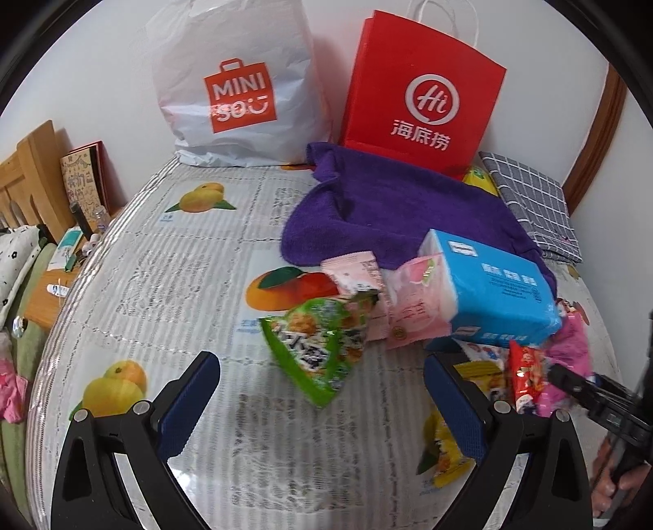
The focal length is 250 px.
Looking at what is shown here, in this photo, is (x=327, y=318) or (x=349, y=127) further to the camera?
(x=349, y=127)

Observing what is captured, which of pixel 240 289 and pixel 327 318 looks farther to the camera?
pixel 240 289

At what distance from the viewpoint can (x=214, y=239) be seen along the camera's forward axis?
22.6cm

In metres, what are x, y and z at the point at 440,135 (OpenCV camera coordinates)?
(0.185, -0.230, 0.307)

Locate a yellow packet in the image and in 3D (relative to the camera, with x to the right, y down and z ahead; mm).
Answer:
(444,456), at (77, 108, 115)

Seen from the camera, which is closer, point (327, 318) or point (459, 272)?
point (327, 318)

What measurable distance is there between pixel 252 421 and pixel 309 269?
0.435ft

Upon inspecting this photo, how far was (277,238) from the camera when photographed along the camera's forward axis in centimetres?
23.8

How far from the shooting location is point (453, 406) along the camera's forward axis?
0.250ft

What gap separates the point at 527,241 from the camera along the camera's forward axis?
0.288 meters

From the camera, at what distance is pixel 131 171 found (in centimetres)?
43.2

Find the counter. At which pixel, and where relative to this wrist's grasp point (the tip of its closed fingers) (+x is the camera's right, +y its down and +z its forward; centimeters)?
[163,294], offset (-13.0, -2.6, 4.8)

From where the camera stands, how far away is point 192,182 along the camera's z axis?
285 millimetres

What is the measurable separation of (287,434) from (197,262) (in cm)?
16.0

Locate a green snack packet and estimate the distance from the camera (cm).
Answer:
(320,347), 14.5 cm

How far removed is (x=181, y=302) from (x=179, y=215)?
123mm

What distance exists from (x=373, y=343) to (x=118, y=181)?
26.99 inches

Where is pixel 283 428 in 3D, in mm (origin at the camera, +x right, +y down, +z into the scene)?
(-23, 89, 135)

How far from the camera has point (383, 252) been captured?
0.735 feet

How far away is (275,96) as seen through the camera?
0.246 metres
